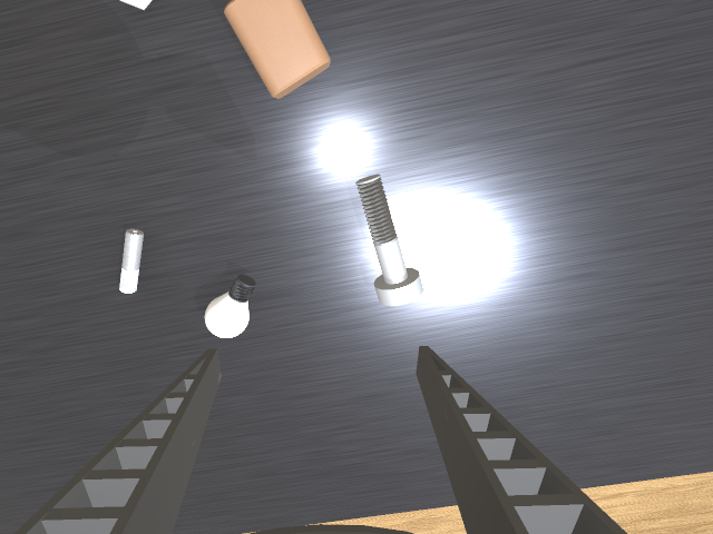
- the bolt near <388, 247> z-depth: 226 mm
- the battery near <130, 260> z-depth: 232 mm
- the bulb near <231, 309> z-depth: 233 mm
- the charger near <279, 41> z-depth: 181 mm
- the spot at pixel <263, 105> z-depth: 213 mm
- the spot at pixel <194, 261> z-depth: 245 mm
